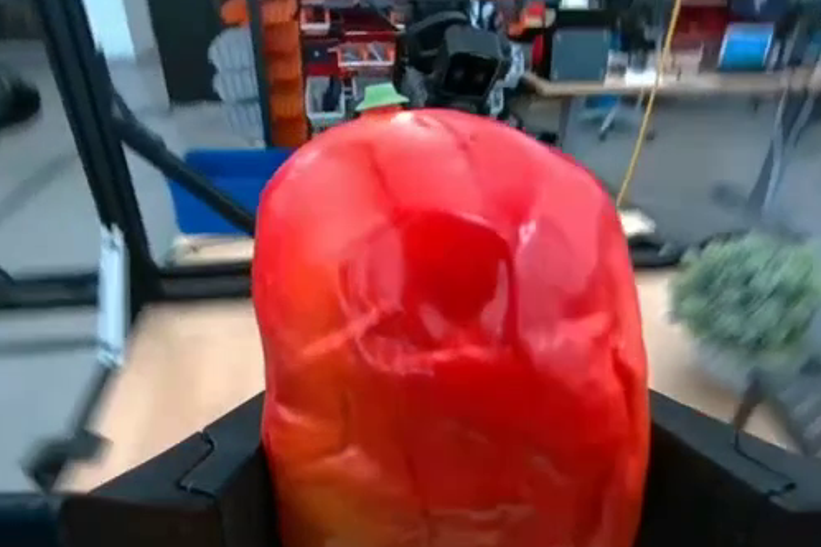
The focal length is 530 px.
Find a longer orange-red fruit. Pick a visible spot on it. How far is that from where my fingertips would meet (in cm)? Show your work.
Where the fingertips would meet: pixel (444, 385), depth ≈ 10.9 cm
Longer orange-red fruit: pixel (449, 327), depth ≈ 7.0 cm
Ahead = object depth - fingertip depth = 7.0 - 10.9 = -3.9 cm
Right of the fingertips ≈ -0.3 cm
Down from the fingertips ≈ -1.4 cm
Distance = sqrt(ahead^2 + right^2 + down^2) = sqrt((-3.9)^2 + (-0.3)^2 + (-1.4)^2) = 4.2 cm
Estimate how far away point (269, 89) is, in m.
2.562
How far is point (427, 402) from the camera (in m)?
0.069
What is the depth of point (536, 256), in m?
0.072
